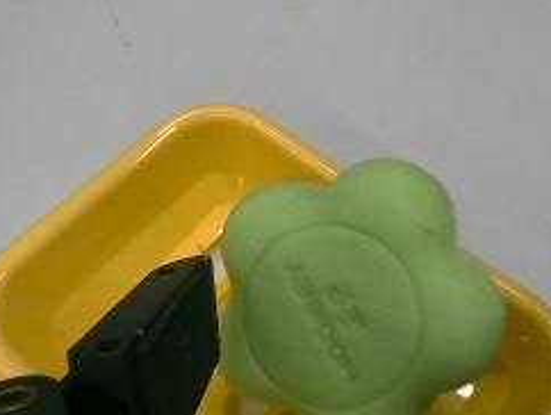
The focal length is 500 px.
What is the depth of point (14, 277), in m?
0.117
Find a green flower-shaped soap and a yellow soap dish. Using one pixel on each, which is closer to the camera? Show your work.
Green flower-shaped soap: pixel (358, 304), depth ≈ 9.7 cm
Yellow soap dish: pixel (69, 279), depth ≈ 13.1 cm
Compare the depths: 9.7 < 13.1
Answer: green flower-shaped soap
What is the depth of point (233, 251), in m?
0.098
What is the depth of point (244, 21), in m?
0.210
